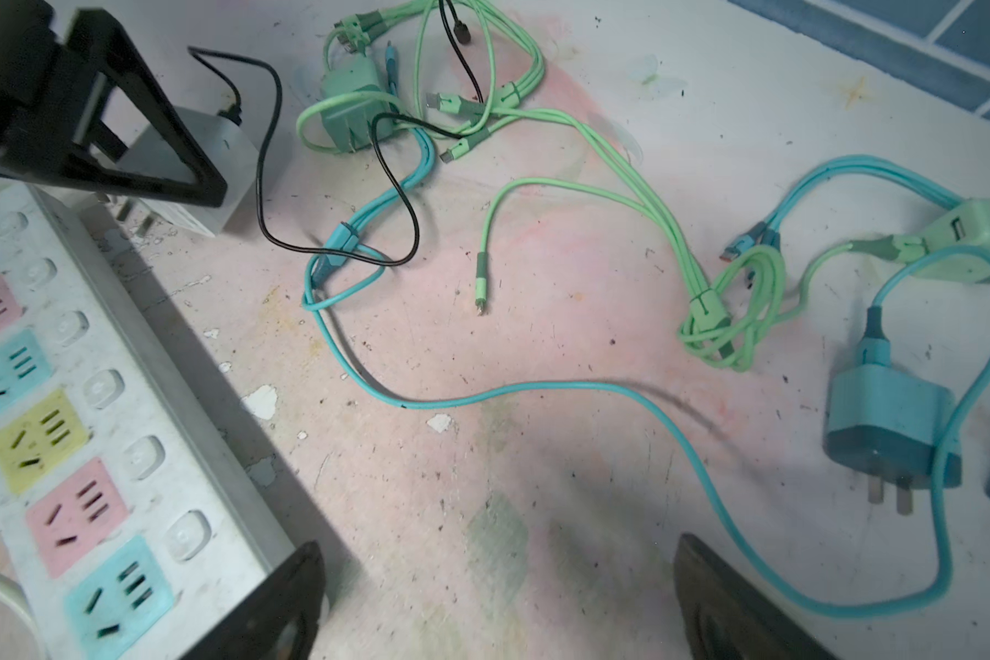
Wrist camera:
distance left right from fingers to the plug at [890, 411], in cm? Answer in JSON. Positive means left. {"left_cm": -18.5}
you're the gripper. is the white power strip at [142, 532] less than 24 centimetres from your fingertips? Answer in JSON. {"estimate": true}
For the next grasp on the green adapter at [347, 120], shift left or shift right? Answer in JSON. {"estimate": "left"}
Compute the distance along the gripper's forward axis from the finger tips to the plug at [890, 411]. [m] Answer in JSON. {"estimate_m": 0.078}
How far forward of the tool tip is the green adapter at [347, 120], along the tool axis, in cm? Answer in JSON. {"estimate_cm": 21.5}
